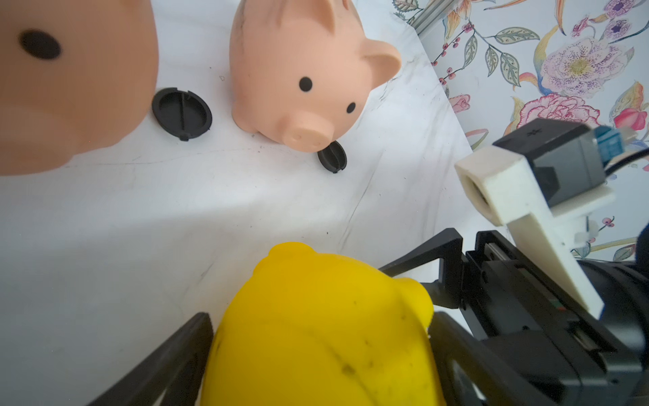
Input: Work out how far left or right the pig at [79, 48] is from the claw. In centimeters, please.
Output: left 7.2 cm
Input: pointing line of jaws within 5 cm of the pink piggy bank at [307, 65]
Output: no
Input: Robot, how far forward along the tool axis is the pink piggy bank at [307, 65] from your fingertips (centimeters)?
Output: 8.2 cm
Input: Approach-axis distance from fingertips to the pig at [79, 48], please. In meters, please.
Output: 0.016 m
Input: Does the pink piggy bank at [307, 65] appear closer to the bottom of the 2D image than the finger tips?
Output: no
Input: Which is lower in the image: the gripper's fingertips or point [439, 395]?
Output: point [439, 395]
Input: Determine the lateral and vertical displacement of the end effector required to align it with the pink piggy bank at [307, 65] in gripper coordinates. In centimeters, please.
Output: left 0.8 cm, up 9.2 cm
